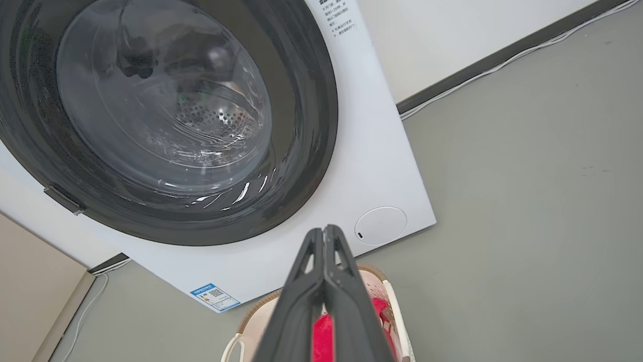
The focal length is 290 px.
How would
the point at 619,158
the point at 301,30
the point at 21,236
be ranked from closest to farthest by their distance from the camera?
the point at 301,30, the point at 619,158, the point at 21,236

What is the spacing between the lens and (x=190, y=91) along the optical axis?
0.485 m

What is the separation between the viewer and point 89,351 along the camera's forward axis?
106.0 cm

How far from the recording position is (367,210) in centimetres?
63.4

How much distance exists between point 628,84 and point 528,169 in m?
0.358

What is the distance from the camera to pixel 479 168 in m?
0.753

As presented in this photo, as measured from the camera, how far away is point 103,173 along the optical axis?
50.8cm

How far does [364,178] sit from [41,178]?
0.579 m

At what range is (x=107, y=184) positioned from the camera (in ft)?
1.683

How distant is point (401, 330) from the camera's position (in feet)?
1.134

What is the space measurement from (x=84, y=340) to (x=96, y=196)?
1114mm

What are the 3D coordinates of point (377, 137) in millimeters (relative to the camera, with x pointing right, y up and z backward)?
(104, 80, -536)

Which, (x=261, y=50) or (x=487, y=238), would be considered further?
(x=487, y=238)

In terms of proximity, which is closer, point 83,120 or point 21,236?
point 83,120

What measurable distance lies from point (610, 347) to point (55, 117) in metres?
0.896

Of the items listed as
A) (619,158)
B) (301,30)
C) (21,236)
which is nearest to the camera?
(301,30)

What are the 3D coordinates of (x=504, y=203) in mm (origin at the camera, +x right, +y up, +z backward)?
(414, -52, -637)

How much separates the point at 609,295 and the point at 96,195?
0.877 metres

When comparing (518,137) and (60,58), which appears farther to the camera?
(518,137)

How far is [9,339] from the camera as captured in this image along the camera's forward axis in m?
1.126

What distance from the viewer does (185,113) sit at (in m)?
0.502

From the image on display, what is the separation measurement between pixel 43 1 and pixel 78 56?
0.073 meters

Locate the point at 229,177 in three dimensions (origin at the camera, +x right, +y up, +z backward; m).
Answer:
(-0.173, 0.006, -0.536)
